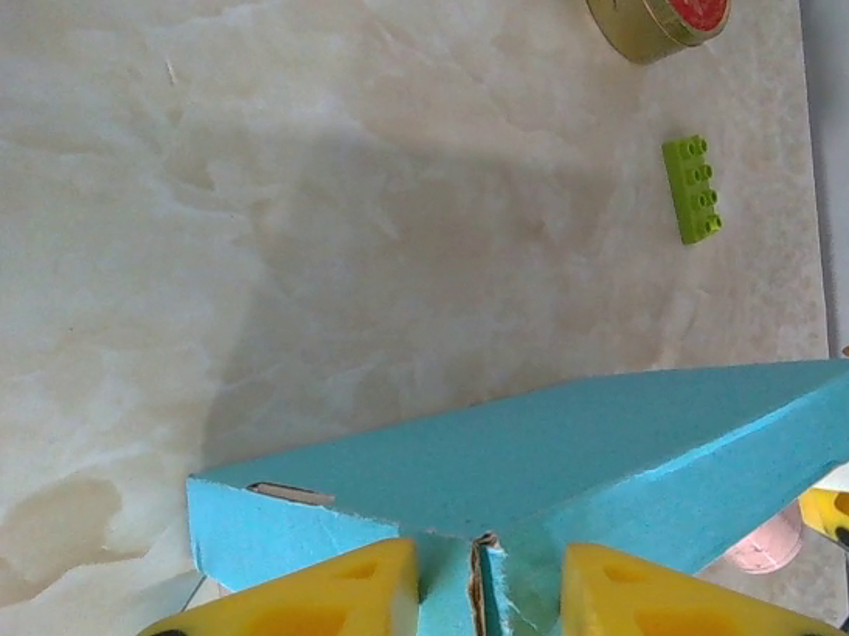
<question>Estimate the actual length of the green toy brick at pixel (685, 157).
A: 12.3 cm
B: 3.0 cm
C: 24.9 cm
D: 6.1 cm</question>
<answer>D: 6.1 cm</answer>
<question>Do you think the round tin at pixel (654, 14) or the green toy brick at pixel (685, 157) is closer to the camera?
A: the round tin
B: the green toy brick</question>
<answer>A: the round tin</answer>
